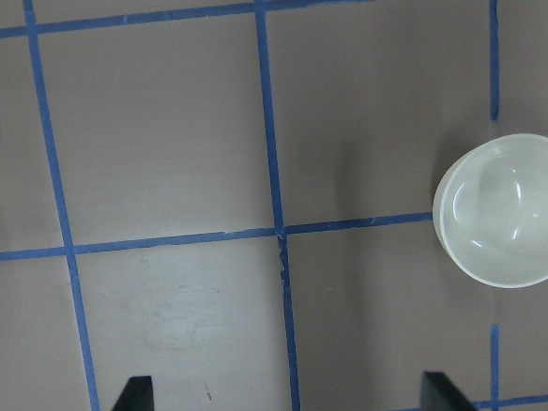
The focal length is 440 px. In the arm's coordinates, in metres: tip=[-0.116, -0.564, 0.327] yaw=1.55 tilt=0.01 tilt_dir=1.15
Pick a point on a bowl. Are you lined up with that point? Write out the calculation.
Bowl: at (490, 201)
Going straight down, the gripper lands at: (259, 243)
Offset right in the picture ≈ 0.258 m
Offset up in the picture ≈ 0.041 m
Picture right, in the arm's axes = (cos(yaw), sin(yaw)) = (cos(1.55), sin(1.55)) = (0.021, 1.000)
Picture up, in the arm's axes = (-sin(yaw), cos(yaw)) = (-1.000, 0.021)
Move = offset right * picture right + offset up * picture up = 0.258 * (0.021, 1.000) + 0.041 * (-1.000, 0.021) = (-0.036, 0.259) m
Goal = tip + move = (-0.116, -0.564) + (-0.036, 0.259) = (-0.152, -0.305) m
Distance to move = sqrt((-0.036)^2 + 0.259^2) = 0.261 m
Lined up (within 0.02 m)? 0.261 >= 0.02, so no
